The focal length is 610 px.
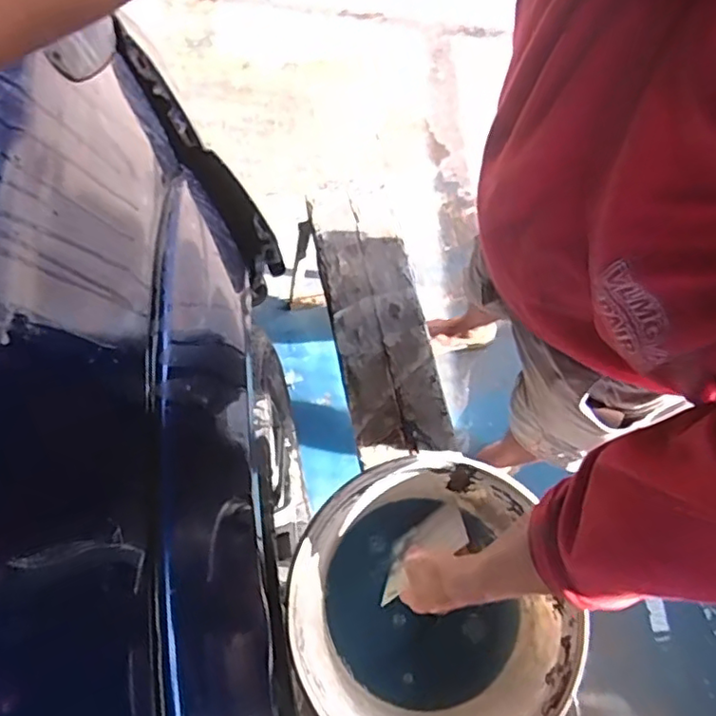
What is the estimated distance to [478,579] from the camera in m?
0.588

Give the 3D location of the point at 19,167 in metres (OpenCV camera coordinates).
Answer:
(-0.235, -0.132, 0.423)

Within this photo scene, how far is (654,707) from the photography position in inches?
50.02

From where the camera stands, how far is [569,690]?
581 mm

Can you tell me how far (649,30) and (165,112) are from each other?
634 mm

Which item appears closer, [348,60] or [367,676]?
[367,676]

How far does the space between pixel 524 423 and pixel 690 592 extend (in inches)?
21.33

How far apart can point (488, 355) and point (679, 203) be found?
1.288m

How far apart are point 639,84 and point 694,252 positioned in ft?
0.244

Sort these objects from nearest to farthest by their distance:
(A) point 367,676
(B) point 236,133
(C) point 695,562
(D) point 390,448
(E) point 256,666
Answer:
1. (C) point 695,562
2. (E) point 256,666
3. (A) point 367,676
4. (D) point 390,448
5. (B) point 236,133

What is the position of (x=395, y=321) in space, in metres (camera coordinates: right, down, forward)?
(0.066, -0.064, 1.072)

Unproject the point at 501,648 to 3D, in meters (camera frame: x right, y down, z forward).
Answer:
(0.187, 0.377, 0.792)

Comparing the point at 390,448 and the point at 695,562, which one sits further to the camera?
the point at 390,448

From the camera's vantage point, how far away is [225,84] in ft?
6.431

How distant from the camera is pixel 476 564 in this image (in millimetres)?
598

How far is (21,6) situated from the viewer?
258mm

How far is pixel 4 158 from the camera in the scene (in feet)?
1.355

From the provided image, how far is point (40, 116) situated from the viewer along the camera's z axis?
1.521ft

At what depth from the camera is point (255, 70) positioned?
1.984 metres

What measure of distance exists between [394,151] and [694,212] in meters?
1.681

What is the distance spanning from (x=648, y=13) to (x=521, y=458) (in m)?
1.089

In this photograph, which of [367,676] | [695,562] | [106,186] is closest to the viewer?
[695,562]

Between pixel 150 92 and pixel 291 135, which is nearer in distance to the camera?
pixel 150 92
